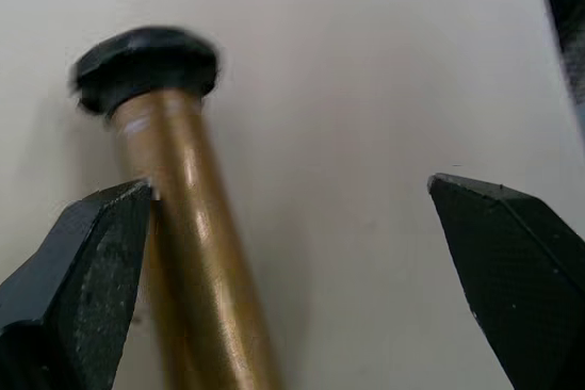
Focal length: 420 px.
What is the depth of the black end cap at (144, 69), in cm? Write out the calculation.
Physical size ≈ 4.3 cm
Edge pixels: (72, 85), (216, 54)
Size in the image = √((216 − 72)² + (85 − 54)²) = 147 px
Depth = focal length × physical size ÷ size in the image = 420 × 4.3 ÷ 147 = 12.3 cm
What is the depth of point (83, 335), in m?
0.06
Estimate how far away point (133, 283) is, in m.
0.09
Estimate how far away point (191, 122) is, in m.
0.12
